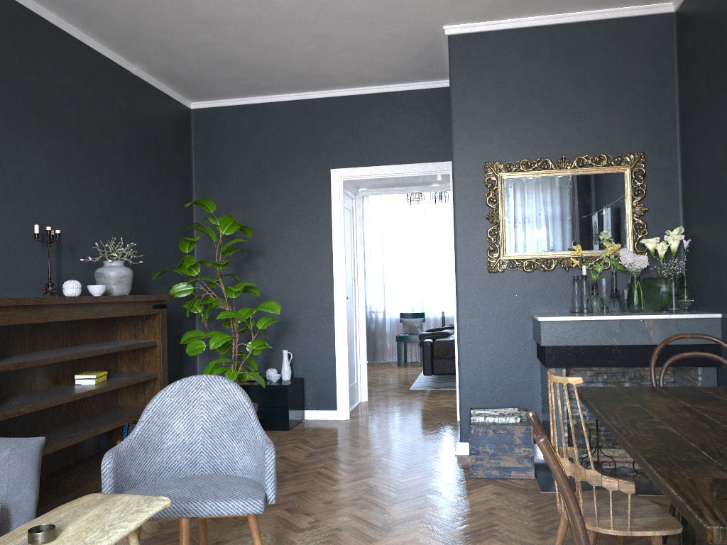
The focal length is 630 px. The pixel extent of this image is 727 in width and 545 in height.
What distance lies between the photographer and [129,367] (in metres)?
4.59

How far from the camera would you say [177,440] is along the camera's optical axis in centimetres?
262

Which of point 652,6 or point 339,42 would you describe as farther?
point 339,42

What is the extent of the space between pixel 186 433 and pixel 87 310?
1416 mm

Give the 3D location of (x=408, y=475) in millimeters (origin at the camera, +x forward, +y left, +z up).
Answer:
(3908, -280, -1200)

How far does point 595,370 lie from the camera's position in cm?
420

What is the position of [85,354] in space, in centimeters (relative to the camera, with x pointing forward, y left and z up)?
(368, 162, -42)

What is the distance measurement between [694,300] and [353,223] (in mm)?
3458

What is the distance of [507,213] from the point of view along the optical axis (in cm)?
434

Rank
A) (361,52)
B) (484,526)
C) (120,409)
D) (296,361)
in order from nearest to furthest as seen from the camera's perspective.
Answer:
(484,526)
(120,409)
(361,52)
(296,361)

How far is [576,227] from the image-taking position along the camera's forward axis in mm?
4255

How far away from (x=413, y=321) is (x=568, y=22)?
6.12m

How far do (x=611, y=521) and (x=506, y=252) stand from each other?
2.54 m

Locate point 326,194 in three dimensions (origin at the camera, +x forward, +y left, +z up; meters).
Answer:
(5.77, 0.34, 0.81)

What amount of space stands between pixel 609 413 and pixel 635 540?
3.64ft

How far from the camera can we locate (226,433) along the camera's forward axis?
2636 millimetres

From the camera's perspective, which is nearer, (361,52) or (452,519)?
(452,519)

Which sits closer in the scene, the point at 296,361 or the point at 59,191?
the point at 59,191

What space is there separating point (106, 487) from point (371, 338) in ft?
26.4

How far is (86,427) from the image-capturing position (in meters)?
3.84

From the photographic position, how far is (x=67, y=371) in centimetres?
405

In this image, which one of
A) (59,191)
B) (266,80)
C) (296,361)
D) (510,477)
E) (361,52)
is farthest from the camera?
(296,361)

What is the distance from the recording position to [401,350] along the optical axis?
33.3 feet
